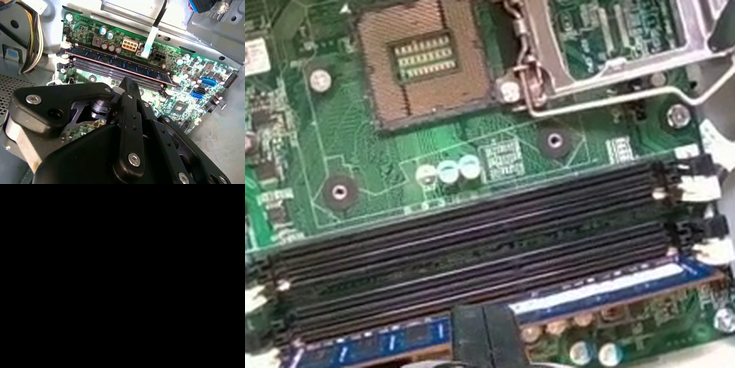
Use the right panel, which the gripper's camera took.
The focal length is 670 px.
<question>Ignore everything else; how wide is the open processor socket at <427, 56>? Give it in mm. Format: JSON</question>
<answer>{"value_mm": 39}</answer>
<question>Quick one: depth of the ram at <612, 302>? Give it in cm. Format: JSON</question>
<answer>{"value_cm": 18.6}</answer>
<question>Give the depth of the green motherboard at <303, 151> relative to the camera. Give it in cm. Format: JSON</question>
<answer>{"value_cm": 22.7}</answer>
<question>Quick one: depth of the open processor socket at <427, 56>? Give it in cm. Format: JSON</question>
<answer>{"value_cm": 22.7}</answer>
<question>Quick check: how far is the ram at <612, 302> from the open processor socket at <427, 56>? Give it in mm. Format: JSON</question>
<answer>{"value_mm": 98}</answer>
